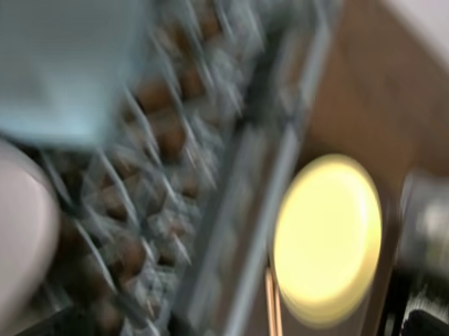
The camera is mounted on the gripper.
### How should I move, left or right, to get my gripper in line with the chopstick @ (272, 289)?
right

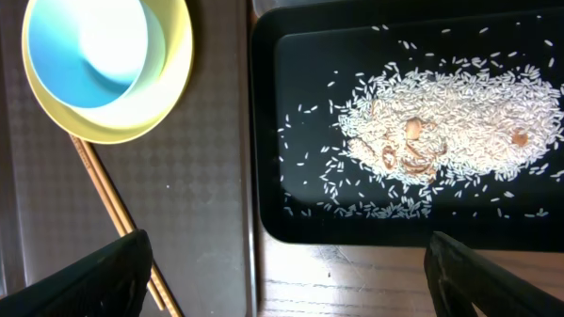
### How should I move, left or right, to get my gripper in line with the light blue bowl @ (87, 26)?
left

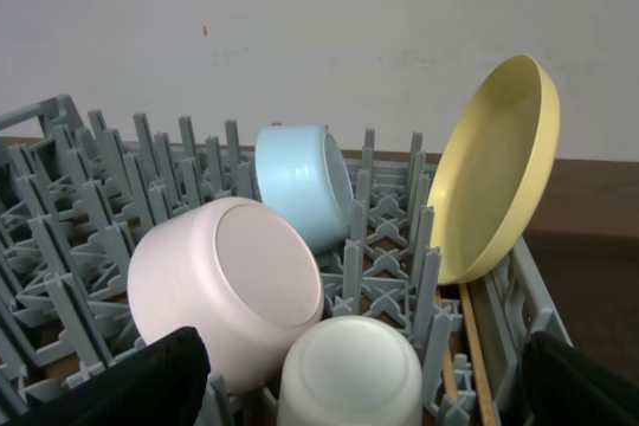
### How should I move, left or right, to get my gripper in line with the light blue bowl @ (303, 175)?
left

